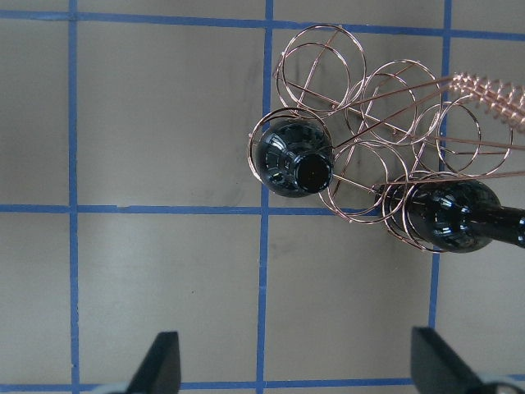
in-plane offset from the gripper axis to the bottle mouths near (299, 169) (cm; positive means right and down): +1.0, -6.8
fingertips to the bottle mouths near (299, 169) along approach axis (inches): 3.6
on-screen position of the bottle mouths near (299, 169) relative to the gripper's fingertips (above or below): above
